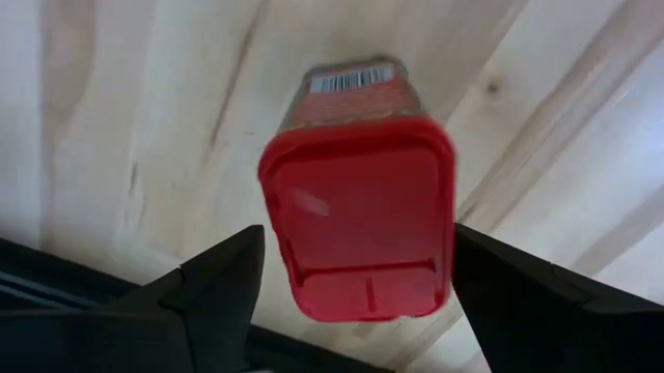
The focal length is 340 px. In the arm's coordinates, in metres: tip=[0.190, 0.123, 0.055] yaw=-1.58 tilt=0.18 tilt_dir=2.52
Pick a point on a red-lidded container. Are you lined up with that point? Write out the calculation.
Red-lidded container: at (358, 202)
Where the gripper would land: (363, 240)
Offset right in the image ~ -0.002 m
Offset up in the image ~ 0.025 m
Image right, in the arm's axes = (cos(yaw), sin(yaw)) = (cos(-1.58), sin(-1.58)) = (-0.009, -1.000)
Image up, in the arm's axes = (-sin(yaw), cos(yaw)) = (1.000, -0.009)
Move = offset right * image right + offset up * image up = -0.002 * (-0.009, -1.000) + 0.025 * (1.000, -0.009) = (0.025, 0.002) m
Target = tip + move = (0.190, 0.123) + (0.025, 0.002) = (0.215, 0.125) m
Length of the move = sqrt(0.025**2 + 0.002**2) = 0.025 m
Lined up (within 0.02 m)? 0.025 >= 0.02, so no
